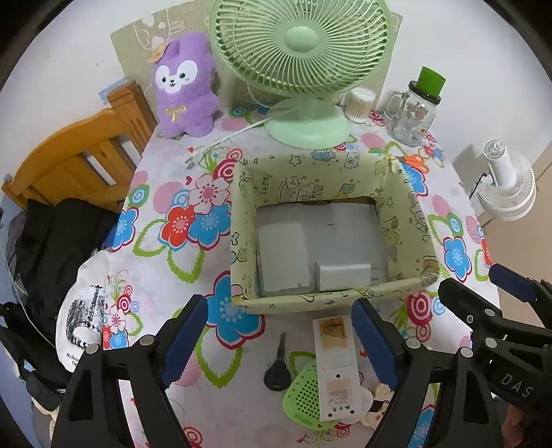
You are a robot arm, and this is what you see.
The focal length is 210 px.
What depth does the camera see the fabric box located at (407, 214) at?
207mm
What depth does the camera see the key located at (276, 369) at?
215mm
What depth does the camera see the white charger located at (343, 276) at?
208mm
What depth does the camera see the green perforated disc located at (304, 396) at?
189mm
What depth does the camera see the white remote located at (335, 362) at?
192mm
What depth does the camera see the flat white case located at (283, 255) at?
234mm
